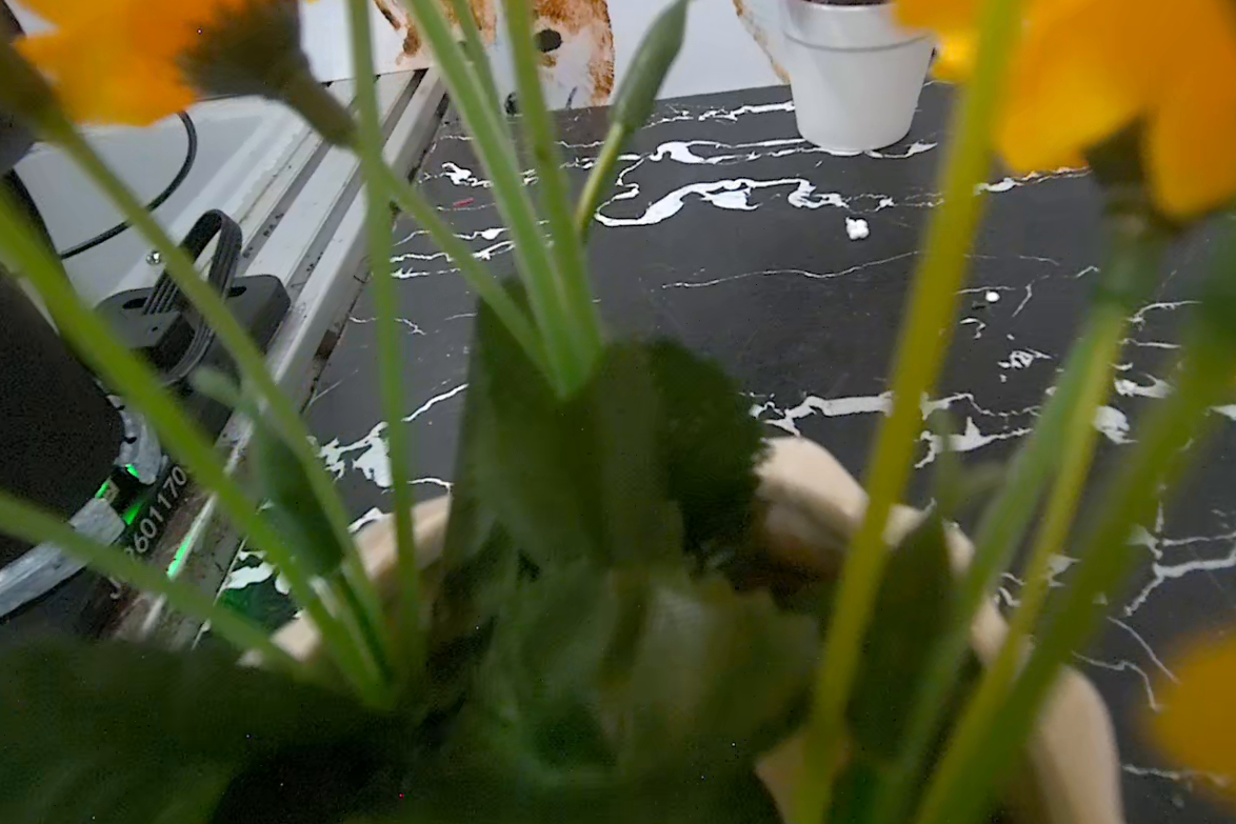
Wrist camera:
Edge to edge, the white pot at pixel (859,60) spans 5.5 cm.
